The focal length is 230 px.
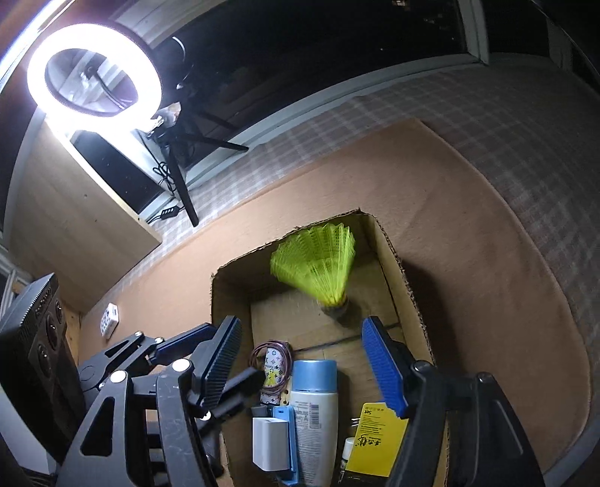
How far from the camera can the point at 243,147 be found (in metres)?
0.44

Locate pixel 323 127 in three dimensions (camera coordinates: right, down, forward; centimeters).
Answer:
(4.5, -24.1, 37.2)

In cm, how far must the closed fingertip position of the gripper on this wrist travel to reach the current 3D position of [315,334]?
9.5

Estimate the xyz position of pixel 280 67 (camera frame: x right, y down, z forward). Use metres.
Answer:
(-0.038, -0.389, 0.350)

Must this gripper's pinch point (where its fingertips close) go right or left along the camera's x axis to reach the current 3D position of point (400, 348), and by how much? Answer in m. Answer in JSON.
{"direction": "right", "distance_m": 0.041}

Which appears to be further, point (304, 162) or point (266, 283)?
point (304, 162)

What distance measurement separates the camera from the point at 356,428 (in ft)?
0.52

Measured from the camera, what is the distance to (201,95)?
13.80 inches

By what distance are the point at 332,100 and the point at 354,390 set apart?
0.51 metres

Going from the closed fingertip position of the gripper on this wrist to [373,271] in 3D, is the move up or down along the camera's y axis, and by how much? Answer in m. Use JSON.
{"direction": "up", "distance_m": 0.025}

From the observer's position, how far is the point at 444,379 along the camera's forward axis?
6.2 cm

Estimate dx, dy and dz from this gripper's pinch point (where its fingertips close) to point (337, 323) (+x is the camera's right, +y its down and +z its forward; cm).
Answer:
(3.5, 2.5, 8.2)

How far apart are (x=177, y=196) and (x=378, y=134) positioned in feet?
1.45

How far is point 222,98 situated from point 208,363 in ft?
1.62

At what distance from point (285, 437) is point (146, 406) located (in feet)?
0.43

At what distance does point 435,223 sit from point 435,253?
0.04m

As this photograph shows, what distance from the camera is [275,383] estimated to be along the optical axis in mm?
197

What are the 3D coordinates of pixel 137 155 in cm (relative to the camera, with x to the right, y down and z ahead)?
(-33.7, -21.5, 35.7)

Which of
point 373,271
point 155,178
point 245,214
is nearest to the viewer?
point 373,271

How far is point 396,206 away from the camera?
243mm

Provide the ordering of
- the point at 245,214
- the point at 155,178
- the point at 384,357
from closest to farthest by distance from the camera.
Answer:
the point at 384,357, the point at 245,214, the point at 155,178

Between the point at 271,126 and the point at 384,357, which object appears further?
the point at 271,126

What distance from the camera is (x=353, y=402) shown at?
0.568 ft

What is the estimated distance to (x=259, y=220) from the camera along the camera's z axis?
32.4cm

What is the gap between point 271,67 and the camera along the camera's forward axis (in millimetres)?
346

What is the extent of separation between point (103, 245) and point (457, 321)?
649mm

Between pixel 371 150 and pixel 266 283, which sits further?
pixel 371 150
